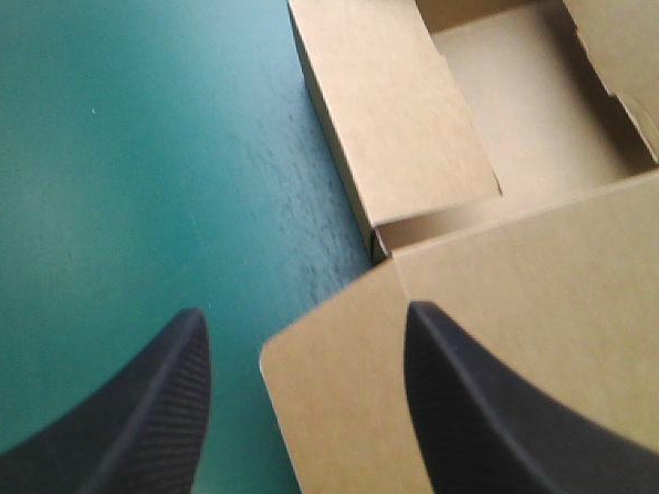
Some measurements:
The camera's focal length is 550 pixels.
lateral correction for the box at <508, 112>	Right.
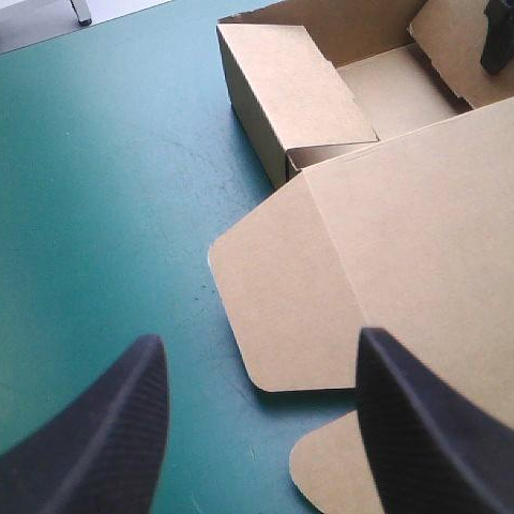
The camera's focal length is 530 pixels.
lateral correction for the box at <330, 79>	Right.
